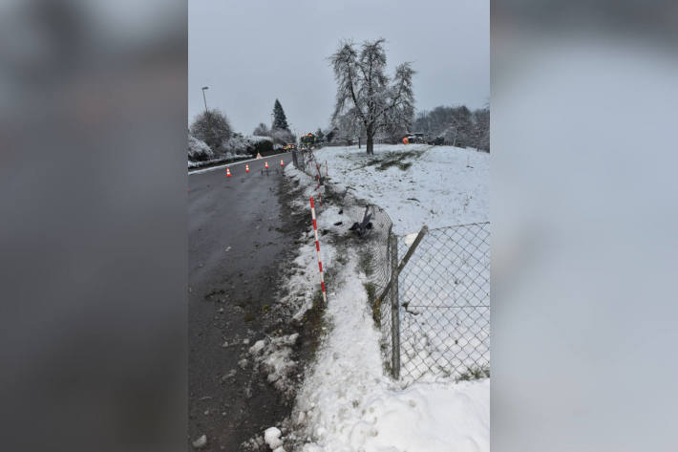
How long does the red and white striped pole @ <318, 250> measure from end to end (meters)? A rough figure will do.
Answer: 1.2
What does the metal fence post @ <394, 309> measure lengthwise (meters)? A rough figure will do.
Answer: 1.2
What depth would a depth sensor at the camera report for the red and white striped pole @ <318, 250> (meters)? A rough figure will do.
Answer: 4.2
